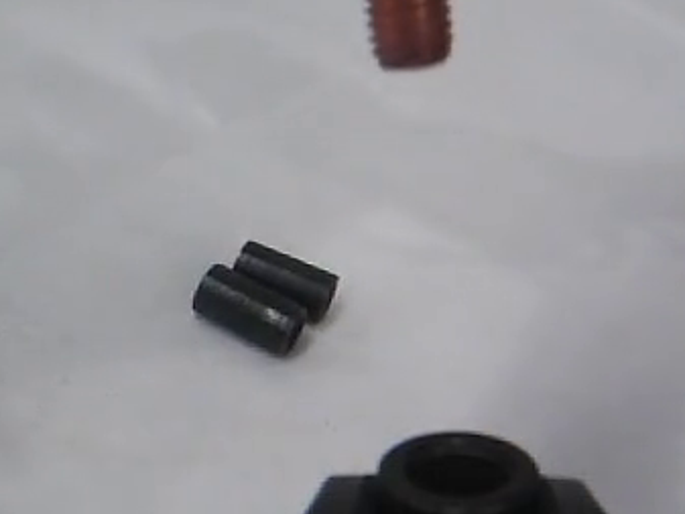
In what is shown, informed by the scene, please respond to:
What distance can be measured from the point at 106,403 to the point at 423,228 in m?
0.155

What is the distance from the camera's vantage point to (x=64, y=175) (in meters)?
0.369

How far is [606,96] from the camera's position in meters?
0.541

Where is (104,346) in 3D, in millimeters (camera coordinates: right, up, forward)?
(-71, -27, 311)

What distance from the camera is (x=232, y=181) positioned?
0.392 metres

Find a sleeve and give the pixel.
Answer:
(450, 480)

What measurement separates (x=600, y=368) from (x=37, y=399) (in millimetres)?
192

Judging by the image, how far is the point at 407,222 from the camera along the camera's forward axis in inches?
15.78

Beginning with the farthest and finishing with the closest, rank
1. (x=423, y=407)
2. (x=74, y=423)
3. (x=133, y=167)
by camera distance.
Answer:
(x=133, y=167) > (x=423, y=407) > (x=74, y=423)

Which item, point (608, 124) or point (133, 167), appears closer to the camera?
point (133, 167)

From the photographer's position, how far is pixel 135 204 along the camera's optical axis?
1.201ft

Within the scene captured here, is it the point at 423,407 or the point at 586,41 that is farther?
the point at 586,41

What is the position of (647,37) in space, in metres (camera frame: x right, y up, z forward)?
(0.195, 0.141, 0.631)

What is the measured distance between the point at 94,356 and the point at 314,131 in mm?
165

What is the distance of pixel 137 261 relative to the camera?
0.344m

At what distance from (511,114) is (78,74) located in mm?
202

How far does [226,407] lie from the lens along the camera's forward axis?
0.303m

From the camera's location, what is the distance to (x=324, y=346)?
1.092 feet
